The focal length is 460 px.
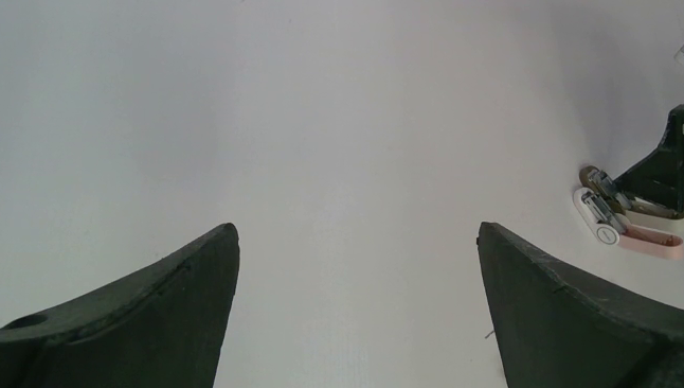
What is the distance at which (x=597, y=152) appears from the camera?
518 millimetres

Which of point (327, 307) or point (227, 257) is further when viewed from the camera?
point (327, 307)

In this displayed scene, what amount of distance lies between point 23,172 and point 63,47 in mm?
106

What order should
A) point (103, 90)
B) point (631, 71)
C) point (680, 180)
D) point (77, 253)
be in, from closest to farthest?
point (77, 253) < point (103, 90) < point (680, 180) < point (631, 71)

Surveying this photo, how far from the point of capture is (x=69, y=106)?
355mm

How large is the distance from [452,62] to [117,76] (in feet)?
1.070

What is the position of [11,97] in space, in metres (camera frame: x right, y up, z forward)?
(-0.243, 0.072, 0.344)

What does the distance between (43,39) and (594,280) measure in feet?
1.366

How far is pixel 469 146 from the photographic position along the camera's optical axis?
1.515 ft

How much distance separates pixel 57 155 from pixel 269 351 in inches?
8.37

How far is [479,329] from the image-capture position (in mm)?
407

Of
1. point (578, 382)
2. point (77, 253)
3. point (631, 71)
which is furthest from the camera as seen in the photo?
point (631, 71)

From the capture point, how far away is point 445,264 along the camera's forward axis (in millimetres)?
415

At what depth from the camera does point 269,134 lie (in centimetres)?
39.9

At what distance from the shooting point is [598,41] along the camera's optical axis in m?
0.578

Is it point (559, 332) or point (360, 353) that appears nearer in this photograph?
point (559, 332)

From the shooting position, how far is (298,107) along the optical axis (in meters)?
0.414

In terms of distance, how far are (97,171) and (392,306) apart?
0.254 m

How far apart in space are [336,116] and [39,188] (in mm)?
238

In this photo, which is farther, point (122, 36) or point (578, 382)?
point (122, 36)

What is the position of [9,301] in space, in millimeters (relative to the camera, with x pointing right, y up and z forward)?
(-217, -70, 309)

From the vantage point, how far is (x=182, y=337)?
4.11 inches

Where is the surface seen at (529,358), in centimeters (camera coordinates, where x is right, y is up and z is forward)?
(4.3, -3.8, 10.3)
